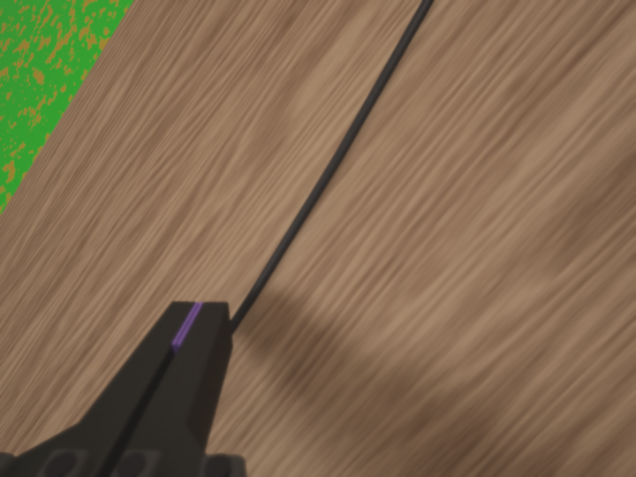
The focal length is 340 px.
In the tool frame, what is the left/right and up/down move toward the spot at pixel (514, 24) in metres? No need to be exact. right: 0.10 and up: 0.09
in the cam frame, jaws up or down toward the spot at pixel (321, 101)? up
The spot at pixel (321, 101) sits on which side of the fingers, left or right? right
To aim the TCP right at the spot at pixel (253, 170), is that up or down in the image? up
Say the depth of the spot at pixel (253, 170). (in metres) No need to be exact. 0.14
